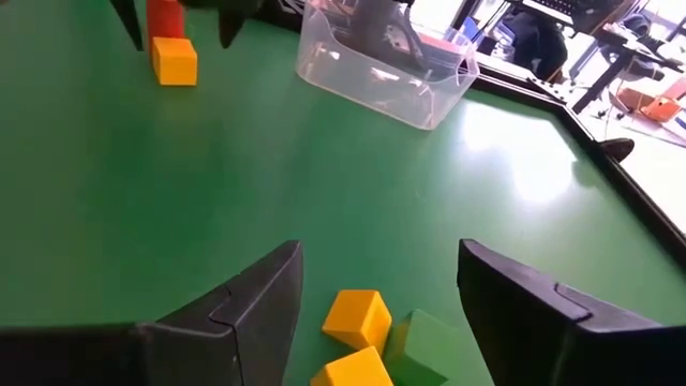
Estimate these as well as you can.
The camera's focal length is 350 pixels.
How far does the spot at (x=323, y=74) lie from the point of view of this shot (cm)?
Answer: 38.5
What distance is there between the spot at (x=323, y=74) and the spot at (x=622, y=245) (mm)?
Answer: 387
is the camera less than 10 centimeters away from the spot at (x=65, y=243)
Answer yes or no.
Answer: no
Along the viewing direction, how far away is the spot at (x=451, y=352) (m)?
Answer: 0.190
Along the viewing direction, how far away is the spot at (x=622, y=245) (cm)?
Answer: 38.9
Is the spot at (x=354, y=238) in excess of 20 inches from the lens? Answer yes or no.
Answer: no
